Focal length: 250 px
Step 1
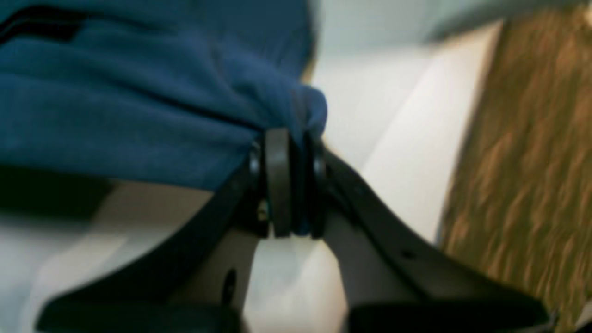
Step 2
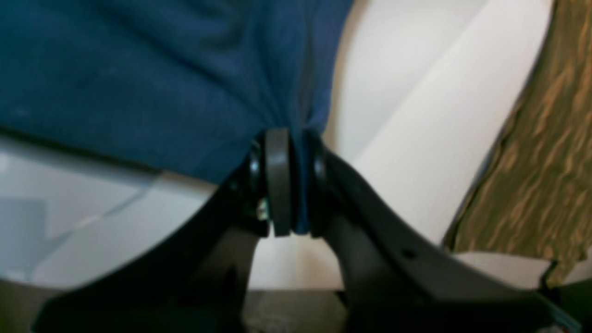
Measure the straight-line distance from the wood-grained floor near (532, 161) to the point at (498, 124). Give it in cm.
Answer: Approx. 11.2 centimeters.
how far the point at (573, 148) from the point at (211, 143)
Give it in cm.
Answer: Approx. 51.1 centimeters.
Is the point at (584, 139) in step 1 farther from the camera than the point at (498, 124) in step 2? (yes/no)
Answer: Yes.
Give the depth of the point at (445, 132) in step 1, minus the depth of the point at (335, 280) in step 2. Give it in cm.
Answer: 5.2 centimeters.
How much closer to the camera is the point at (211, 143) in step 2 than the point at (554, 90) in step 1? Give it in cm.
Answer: 25.7 centimeters.
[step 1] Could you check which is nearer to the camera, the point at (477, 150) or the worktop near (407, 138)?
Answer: The worktop near (407, 138).
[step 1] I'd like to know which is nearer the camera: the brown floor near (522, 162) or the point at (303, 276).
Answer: The point at (303, 276).
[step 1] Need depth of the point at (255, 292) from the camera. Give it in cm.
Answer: Approx. 24.1 centimeters.
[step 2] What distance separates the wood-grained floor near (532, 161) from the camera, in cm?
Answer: Approx. 32.7 centimeters.
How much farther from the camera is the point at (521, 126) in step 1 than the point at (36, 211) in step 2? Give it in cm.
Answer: 22.3 centimeters.
